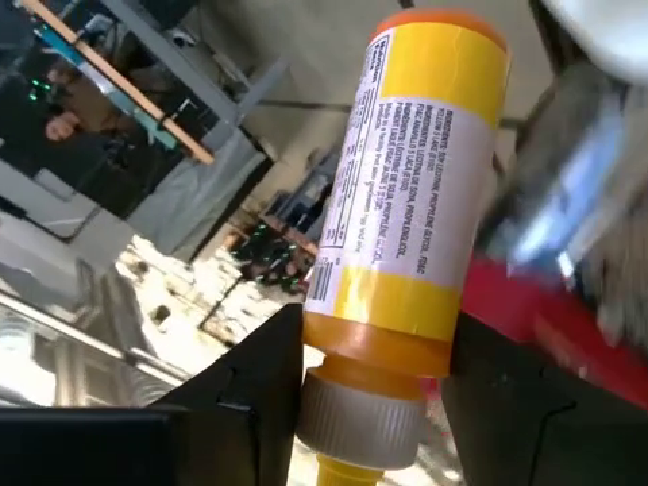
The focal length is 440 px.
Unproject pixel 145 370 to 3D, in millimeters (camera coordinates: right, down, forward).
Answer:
(-1493, 1067, 3631)

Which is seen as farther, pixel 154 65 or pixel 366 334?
pixel 154 65

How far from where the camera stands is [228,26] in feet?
9.24

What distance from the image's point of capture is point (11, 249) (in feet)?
10.67

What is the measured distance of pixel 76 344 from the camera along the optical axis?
347.0 cm

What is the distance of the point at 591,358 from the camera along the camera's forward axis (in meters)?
0.16

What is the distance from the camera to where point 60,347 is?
10.993 ft

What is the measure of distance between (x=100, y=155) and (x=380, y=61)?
3.65 m

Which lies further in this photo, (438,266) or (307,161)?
(307,161)

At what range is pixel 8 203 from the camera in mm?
3141

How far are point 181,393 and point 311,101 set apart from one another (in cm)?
315.8

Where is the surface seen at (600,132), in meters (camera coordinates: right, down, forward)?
(0.111, -0.044, 0.174)

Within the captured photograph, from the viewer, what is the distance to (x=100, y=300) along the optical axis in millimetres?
3736

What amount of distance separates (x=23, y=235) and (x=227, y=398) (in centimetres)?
392.0

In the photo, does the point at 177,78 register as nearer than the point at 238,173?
Yes

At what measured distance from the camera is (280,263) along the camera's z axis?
3494 millimetres

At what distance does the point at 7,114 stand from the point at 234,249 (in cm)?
179.6

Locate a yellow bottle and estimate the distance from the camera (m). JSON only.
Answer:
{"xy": [411, 203], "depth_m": 0.084}
